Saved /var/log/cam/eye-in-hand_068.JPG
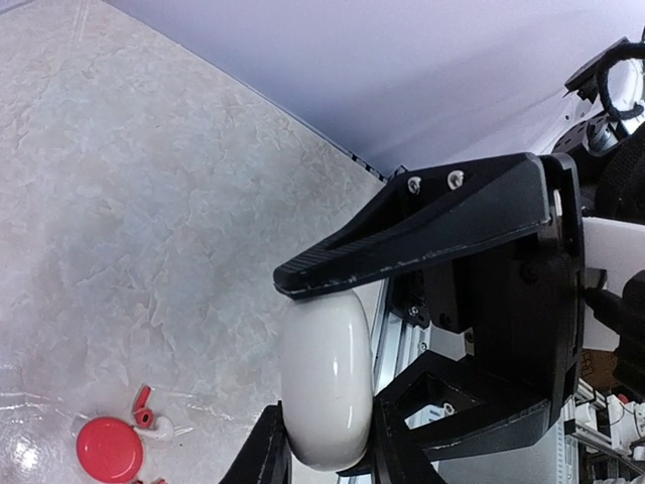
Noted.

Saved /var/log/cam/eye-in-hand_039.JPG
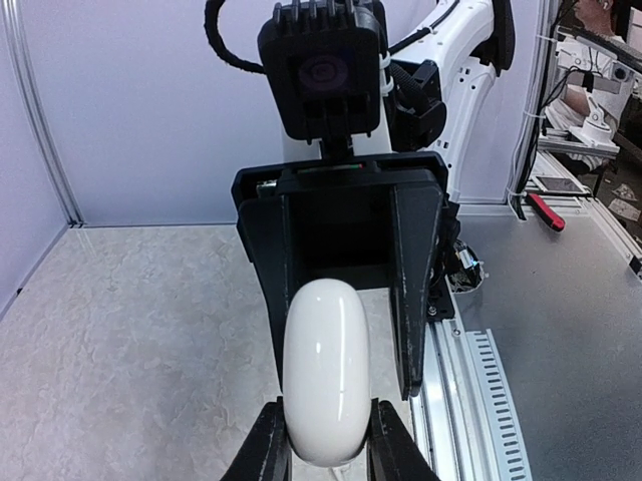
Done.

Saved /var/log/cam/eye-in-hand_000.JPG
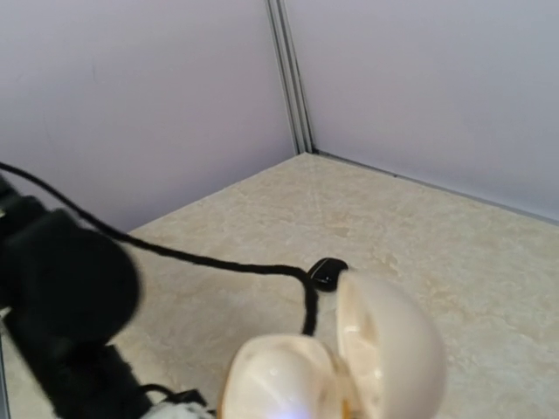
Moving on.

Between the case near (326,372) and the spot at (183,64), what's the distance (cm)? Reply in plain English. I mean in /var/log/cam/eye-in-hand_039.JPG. The real-world distance between the case near (326,372) and the spot at (183,64) is approximately 62.9 cm.
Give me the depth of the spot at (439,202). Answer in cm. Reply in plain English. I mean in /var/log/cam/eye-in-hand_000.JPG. Seen from the camera, the spot at (439,202) lies at a depth of 69.0 cm.
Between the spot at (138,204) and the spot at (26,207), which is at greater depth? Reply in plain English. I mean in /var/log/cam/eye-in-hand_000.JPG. Of the spot at (138,204) and the spot at (26,207), the more distant from the viewpoint is the spot at (138,204).
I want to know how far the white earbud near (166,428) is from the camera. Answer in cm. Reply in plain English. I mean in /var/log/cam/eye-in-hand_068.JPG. The camera sees the white earbud near (166,428) at a depth of 22.4 cm.
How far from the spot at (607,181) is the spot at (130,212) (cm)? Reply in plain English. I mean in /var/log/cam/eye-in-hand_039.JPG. Measured in 3D, the distance from the spot at (130,212) to the spot at (607,181) is 330.6 cm.
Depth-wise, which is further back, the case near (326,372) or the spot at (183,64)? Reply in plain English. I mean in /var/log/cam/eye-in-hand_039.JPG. Of the case near (326,372) and the spot at (183,64), the more distant from the viewpoint is the spot at (183,64).
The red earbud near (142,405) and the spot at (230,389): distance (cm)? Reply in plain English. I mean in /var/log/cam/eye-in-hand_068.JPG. The estimated distance from the spot at (230,389) to the red earbud near (142,405) is 7.6 cm.
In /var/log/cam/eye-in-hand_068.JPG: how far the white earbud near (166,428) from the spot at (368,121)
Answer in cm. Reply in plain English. The real-world distance between the white earbud near (166,428) and the spot at (368,121) is approximately 53.8 cm.
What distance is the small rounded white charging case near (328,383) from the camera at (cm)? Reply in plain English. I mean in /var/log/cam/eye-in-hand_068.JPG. From the lens, the small rounded white charging case near (328,383) is about 7.7 cm away.
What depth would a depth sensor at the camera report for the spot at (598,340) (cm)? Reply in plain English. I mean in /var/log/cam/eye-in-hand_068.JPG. The spot at (598,340) sits 10.3 cm from the camera.
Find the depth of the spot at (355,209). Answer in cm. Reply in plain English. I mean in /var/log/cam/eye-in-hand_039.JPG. Measured from the camera, the spot at (355,209) is 15.2 cm away.
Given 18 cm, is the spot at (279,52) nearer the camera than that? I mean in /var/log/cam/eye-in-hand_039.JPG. Yep
